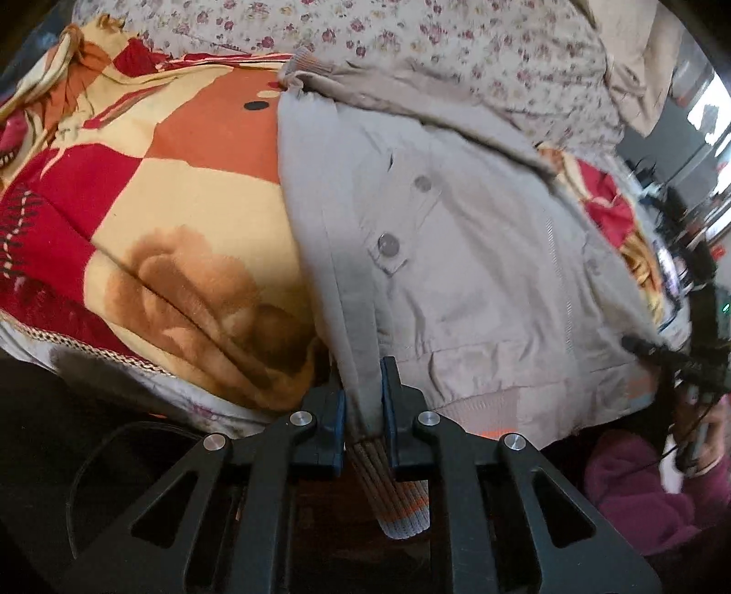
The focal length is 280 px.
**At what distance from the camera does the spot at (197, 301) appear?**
135 mm

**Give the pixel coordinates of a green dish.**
can't see any green dish

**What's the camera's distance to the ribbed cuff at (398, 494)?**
90 mm

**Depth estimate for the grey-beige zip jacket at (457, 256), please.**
192 mm

